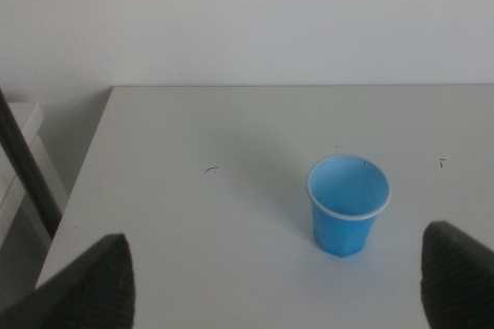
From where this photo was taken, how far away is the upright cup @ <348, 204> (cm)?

Maybe 45.9 centimeters.

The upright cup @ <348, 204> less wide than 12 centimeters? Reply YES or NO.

YES

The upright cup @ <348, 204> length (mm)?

It's about 90 millimeters long.

